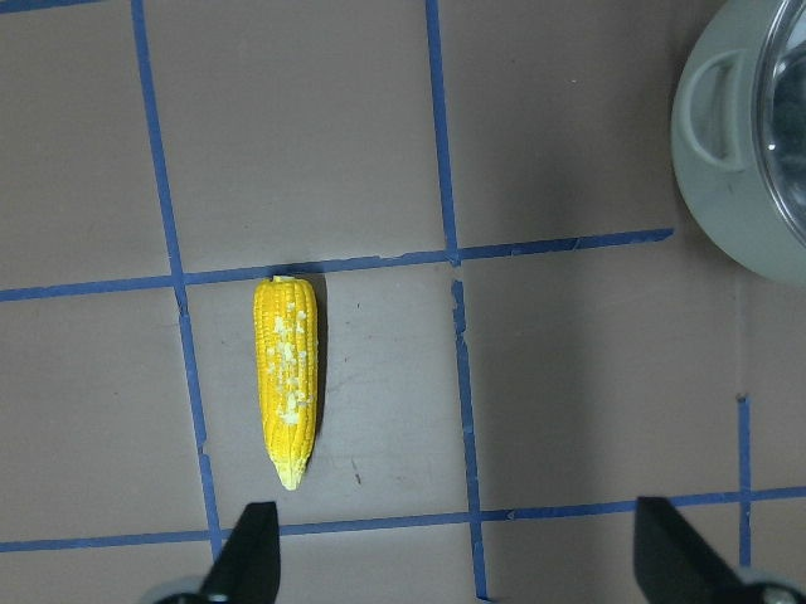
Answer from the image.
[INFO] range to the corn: 46.1 cm
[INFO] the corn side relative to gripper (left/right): left
